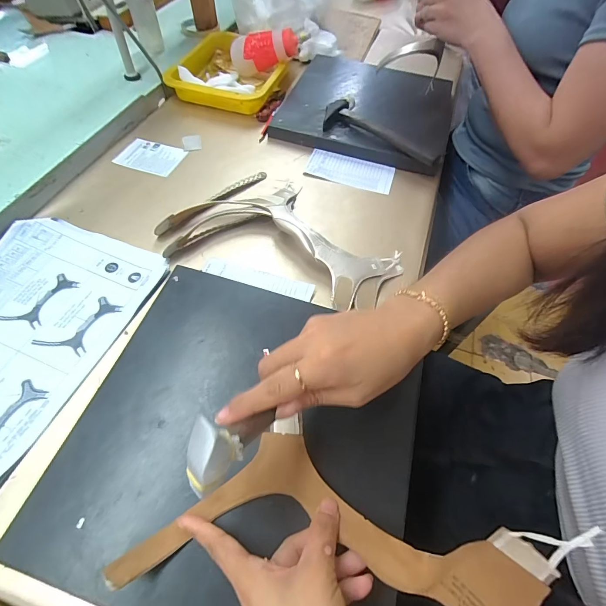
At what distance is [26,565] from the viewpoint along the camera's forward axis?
0.842 ft

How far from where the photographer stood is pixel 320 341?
0.766 feet

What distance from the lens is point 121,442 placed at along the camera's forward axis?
1.002 feet

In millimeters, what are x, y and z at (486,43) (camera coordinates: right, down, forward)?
(279, -395, 520)

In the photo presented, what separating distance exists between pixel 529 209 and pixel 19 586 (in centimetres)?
56.1

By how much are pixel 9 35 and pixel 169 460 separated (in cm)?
94.8

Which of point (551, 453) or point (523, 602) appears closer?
point (523, 602)

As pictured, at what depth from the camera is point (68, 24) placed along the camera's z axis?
742 millimetres

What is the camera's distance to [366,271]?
0.433 meters

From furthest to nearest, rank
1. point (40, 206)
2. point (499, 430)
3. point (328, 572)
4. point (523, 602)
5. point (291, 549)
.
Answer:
point (40, 206) → point (499, 430) → point (291, 549) → point (328, 572) → point (523, 602)

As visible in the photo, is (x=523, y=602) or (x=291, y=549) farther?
(x=291, y=549)

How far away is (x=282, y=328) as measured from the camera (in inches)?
14.79

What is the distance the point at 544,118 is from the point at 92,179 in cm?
65.2

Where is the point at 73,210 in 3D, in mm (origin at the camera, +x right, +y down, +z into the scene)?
(-326, -132, 485)

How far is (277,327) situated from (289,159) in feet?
1.108

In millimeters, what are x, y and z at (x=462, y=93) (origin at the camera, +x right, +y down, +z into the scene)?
(424, -557, 908)

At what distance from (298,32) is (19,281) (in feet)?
2.453

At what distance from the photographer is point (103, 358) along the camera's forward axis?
36.8cm

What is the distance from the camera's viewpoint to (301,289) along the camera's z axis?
429 mm

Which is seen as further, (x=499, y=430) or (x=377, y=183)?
(x=377, y=183)

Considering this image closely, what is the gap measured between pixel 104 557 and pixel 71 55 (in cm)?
83.2

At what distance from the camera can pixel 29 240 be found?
0.435 m

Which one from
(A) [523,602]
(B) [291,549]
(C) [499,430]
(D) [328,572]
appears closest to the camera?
(A) [523,602]
